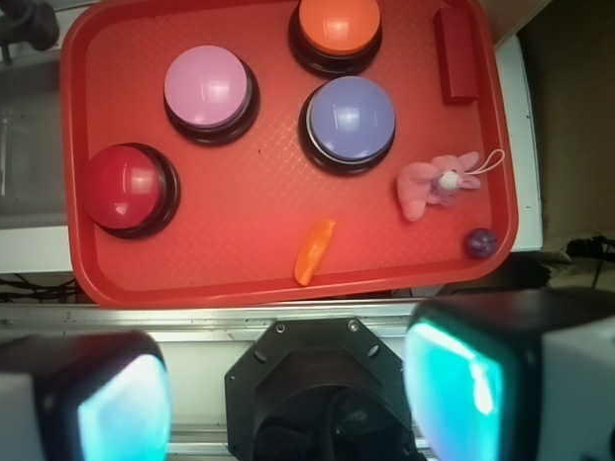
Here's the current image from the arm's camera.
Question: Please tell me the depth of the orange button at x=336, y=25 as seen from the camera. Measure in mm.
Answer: 272 millimeters

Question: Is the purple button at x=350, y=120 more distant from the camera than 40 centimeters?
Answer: no

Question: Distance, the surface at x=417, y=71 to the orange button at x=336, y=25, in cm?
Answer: 9.3 centimeters

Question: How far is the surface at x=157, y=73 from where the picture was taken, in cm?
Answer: 29.5 centimeters

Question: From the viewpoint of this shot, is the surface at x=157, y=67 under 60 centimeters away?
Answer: yes

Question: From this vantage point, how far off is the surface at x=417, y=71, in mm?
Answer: 312 millimeters

